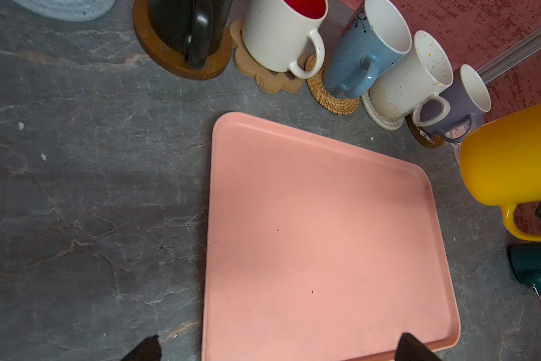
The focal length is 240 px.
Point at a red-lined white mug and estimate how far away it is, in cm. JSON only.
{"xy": [279, 23], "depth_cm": 27.0}
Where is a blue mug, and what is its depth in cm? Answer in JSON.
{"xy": [374, 44], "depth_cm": 28.9}
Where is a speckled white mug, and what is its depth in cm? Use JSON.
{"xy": [414, 83], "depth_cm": 35.4}
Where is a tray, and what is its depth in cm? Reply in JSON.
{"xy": [327, 270], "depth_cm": 29.4}
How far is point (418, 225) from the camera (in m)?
0.399
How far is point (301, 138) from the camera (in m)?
0.327
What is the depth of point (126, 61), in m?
0.251
